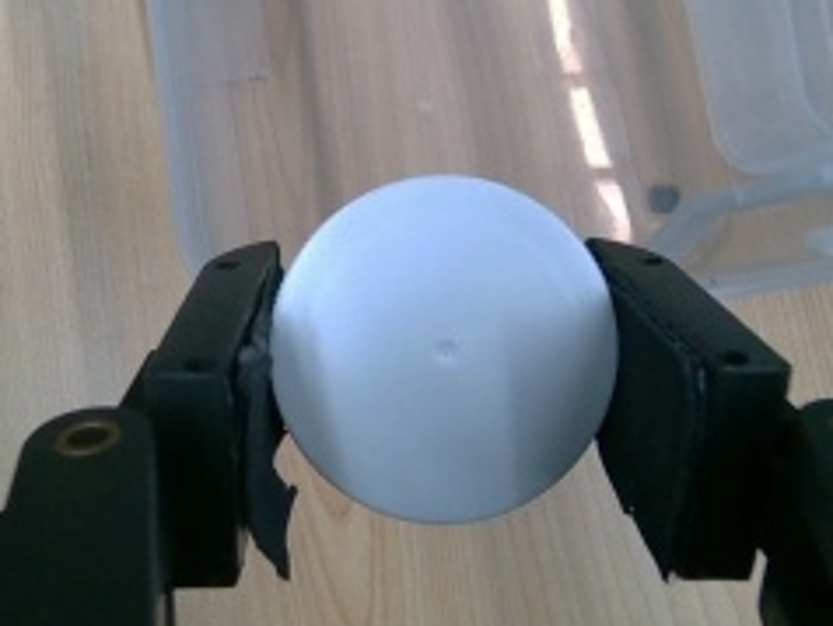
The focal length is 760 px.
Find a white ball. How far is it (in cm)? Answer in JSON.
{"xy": [446, 337], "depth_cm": 8.6}
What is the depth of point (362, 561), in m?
0.25
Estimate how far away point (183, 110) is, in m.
0.17
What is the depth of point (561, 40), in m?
0.28
